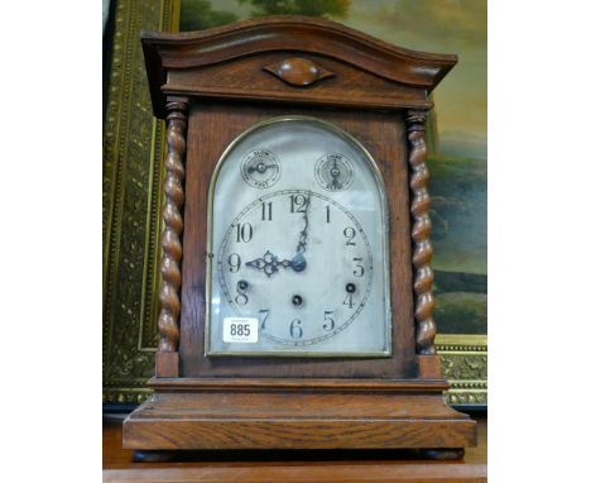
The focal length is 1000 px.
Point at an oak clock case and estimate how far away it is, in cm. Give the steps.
Position in the image: (293, 244)
Opposite edges: (286, 17), (304, 445)
Apparent span = sqrt((304 - 286)^2 + (445 - 17)^2) = 428 px
Physical span: about 42.8 cm
Distance = focal length * physical span / apparent span = 1000 * 42.8 / 428 = 100.0 cm
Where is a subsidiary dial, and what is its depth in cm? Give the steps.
Position in the image: (260, 168)
Opposite edges: (243, 161), (279, 176)
Apparent span = sqrt((279 - 243)^2 + (176 - 161)^2) = 39 px
Physical span: about 4.0 cm
Distance = focal length * physical span / apparent span = 1000 * 4.0 / 39 = 102.6 cm
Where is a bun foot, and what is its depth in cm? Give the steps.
Position in the image: (442, 453)
Opposite edges: (421, 453), (464, 452)
Apparent span = sqrt((464 - 421)^2 + (453 - 452)^2) = 43 px
Physical span: about 4.0 cm
Distance = focal length * physical span / apparent span = 1000 * 4.0 / 43 = 93.0 cm
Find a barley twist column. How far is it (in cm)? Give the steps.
Position in the image: (172, 232)
Opposite edges: (167, 373), (174, 100)
Apparent span = sqrt((174 - 167)^2 + (373 - 100)^2) = 273 px
Physical span: about 26.6 cm
Distance = focal length * physical span / apparent span = 1000 * 26.6 / 273 = 97.4 cm
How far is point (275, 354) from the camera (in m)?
0.963
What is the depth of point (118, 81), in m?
1.327
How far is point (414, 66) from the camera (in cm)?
103.9
